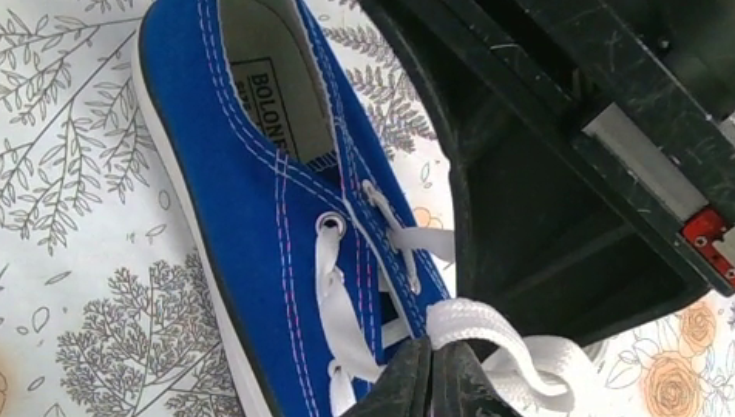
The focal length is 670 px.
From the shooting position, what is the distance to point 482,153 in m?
0.15

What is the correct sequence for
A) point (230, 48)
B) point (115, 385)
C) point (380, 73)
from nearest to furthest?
point (115, 385) < point (230, 48) < point (380, 73)

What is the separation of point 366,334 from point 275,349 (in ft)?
0.12

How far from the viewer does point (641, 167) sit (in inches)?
4.95

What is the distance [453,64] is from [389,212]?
80 mm

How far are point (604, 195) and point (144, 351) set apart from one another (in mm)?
183

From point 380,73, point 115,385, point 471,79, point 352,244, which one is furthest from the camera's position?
point 380,73

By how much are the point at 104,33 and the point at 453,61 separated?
0.18m

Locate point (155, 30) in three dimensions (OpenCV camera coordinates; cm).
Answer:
(-7.0, -5.9, 23.8)

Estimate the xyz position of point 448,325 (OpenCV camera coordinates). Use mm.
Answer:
(17, 24, 137)

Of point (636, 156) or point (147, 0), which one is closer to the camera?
point (636, 156)

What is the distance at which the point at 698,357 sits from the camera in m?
0.34

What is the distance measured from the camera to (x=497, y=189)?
0.16 metres

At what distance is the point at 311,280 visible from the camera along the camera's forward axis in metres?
0.22

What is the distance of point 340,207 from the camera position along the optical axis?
8.53 inches

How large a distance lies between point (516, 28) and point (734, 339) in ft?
0.98

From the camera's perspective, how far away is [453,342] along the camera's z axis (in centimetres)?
13.4

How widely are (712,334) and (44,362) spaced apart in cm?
32.0

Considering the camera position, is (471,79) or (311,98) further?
(311,98)

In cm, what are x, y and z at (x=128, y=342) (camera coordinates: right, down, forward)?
(-8.5, 4.9, 24.8)

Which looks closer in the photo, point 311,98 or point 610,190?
point 610,190

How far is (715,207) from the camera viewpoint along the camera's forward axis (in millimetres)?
122

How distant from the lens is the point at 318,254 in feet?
0.70
